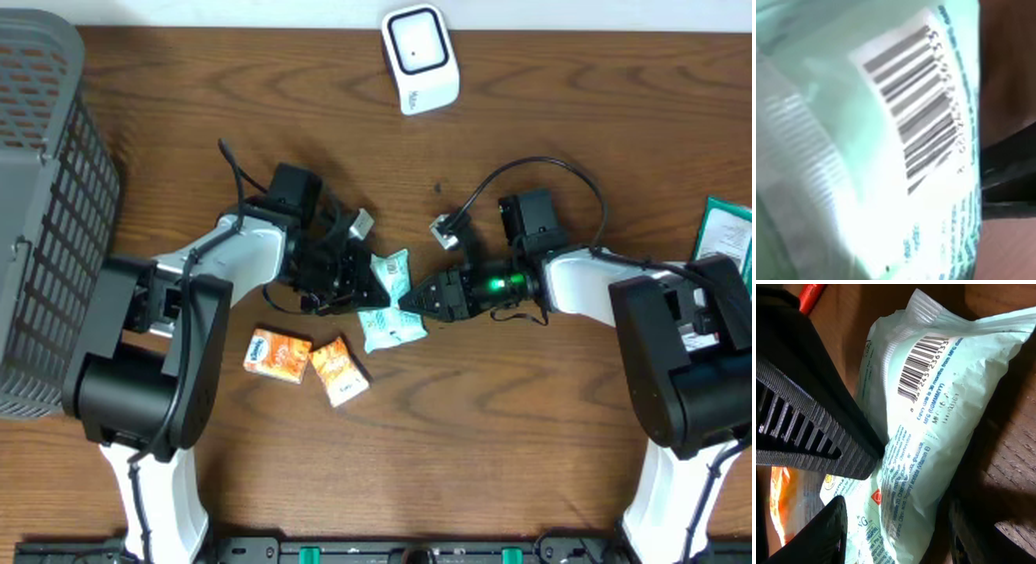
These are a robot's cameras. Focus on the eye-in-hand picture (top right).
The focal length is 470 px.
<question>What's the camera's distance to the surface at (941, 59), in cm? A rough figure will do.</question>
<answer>It's 9cm away.</answer>
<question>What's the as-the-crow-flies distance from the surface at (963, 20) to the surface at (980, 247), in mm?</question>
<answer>I get 101mm.</answer>
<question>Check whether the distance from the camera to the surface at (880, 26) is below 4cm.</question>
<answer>No</answer>
